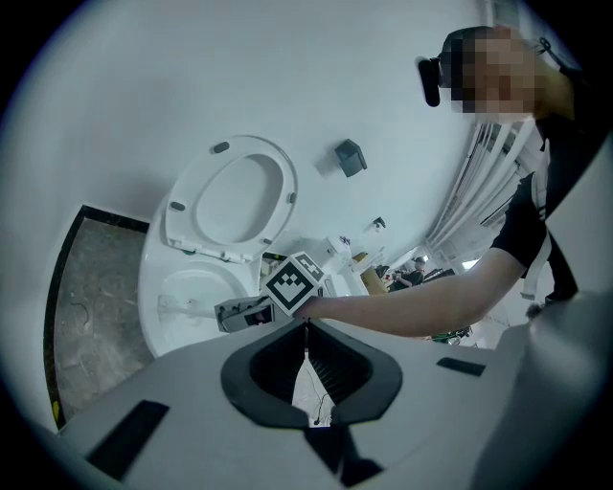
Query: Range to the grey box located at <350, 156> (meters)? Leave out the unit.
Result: 0.681
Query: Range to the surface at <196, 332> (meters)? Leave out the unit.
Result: 0.420
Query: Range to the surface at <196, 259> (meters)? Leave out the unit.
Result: 0.429
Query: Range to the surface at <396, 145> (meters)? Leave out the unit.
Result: 0.808
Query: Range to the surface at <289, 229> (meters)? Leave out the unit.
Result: 1.173
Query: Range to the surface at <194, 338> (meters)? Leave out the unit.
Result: 0.390
